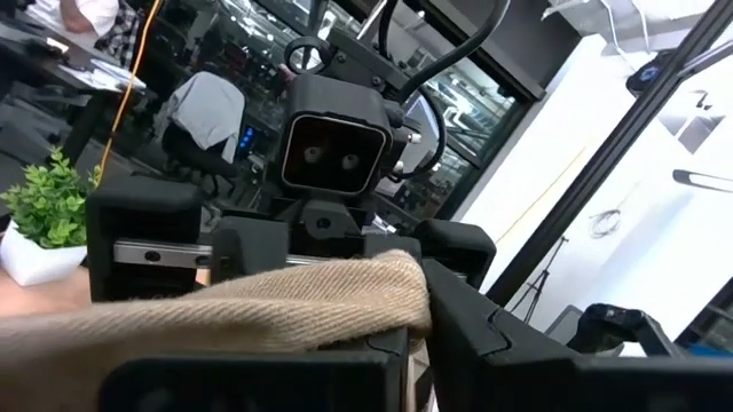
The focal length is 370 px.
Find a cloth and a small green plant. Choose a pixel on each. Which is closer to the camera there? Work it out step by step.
Cloth: at (227, 318), depth ≈ 6.7 cm
Small green plant: at (47, 200), depth ≈ 47.3 cm
Comparison: 6.7 < 47.3
Closer to the camera: cloth
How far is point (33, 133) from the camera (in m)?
2.386
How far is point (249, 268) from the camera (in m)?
0.136
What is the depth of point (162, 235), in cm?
15.7
